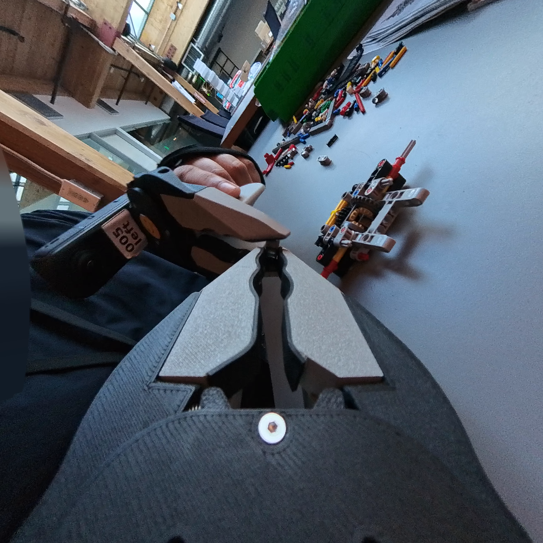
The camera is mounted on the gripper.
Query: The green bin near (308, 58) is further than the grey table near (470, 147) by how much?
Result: 328 mm
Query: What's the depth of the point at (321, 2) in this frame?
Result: 420 mm
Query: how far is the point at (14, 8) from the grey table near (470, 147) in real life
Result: 5340 mm
